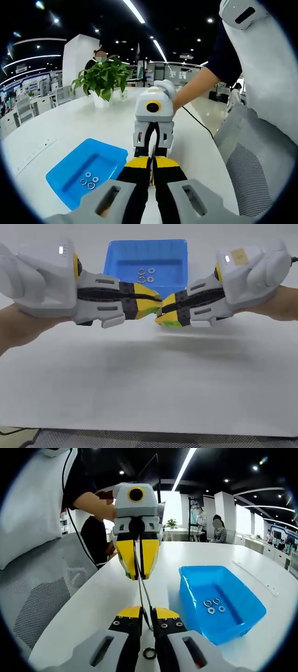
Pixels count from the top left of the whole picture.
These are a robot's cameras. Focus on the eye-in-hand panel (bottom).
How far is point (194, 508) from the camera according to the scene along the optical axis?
5.480 feet

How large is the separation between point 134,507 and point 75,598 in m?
0.241

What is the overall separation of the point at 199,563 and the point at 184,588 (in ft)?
0.736

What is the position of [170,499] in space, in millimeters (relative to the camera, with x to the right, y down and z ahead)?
(927, -2676, 3720)

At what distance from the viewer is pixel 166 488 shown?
136.61 inches

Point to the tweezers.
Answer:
(142, 584)

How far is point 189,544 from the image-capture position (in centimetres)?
69.5

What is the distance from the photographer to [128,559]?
93mm

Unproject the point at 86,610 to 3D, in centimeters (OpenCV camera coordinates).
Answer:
(-12.5, 10.0, 15.0)

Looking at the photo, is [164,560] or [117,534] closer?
[117,534]

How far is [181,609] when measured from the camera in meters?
0.157

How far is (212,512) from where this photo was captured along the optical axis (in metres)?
3.470

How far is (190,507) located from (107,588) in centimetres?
207.8

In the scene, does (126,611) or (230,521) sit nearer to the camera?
(126,611)

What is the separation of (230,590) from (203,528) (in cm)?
247.4

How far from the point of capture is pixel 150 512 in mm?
169

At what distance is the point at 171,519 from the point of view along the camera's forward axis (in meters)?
3.077

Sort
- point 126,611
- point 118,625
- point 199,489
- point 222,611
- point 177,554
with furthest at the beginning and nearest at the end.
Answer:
1. point 199,489
2. point 177,554
3. point 222,611
4. point 126,611
5. point 118,625
